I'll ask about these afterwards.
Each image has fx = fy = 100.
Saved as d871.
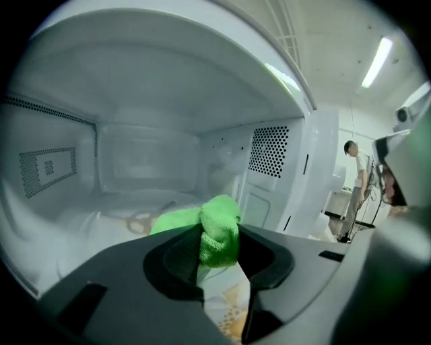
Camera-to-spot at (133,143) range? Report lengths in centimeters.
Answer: ~21.1 cm.
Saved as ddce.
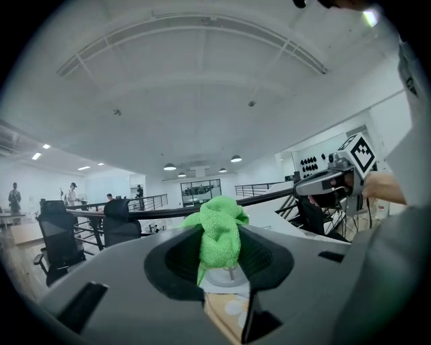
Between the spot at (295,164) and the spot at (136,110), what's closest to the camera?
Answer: The spot at (136,110).
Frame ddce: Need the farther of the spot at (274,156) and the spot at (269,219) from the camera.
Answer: The spot at (274,156).
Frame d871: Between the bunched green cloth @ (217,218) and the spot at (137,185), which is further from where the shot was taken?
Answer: The spot at (137,185).
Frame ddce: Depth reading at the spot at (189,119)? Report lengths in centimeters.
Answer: ~311.6 cm.
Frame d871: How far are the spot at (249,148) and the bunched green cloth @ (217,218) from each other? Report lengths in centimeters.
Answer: ~10.2 cm.
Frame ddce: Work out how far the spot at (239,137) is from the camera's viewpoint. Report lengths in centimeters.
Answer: ~450.1 cm.
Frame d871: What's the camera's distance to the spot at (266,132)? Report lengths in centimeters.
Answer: ~11.6 cm.
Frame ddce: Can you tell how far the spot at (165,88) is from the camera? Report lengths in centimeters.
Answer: ~191.7 cm.
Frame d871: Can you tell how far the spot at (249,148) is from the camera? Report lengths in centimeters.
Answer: ~13.9 cm.
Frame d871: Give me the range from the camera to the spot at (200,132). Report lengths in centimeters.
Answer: ~25.1 cm.
